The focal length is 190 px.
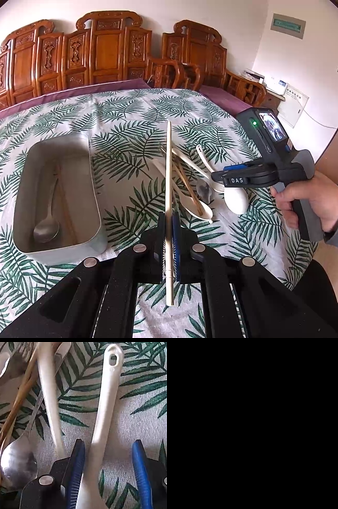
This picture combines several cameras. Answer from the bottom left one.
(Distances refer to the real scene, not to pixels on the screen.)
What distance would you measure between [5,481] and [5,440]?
0.031m

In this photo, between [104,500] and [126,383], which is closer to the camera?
[104,500]

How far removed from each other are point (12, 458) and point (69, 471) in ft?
0.187

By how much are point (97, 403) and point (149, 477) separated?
0.074 metres

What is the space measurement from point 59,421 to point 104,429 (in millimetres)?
32

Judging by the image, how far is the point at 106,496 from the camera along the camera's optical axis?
0.396 feet

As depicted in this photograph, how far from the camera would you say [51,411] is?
0.133m

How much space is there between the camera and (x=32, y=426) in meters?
0.142

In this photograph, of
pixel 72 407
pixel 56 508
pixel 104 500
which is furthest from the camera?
pixel 72 407

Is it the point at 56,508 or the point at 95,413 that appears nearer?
the point at 56,508

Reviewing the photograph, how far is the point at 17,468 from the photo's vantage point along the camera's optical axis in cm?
12.5

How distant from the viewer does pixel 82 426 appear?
0.137 meters

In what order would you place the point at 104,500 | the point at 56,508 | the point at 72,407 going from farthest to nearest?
the point at 72,407 > the point at 104,500 > the point at 56,508

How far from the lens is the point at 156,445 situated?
12.6 centimetres

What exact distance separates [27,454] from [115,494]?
67 mm

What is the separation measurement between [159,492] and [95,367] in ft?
0.368

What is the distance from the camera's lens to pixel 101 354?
15.4 cm

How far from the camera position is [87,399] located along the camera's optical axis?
0.469 ft

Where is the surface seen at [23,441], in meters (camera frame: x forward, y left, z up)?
(0.135, 0.045, -0.013)

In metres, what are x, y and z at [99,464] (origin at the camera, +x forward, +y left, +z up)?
(0.125, -0.010, -0.027)

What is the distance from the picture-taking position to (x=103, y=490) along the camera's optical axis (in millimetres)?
122

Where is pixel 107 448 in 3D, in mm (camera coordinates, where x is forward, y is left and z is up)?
(131, -16, -16)

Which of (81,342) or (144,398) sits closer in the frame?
(144,398)
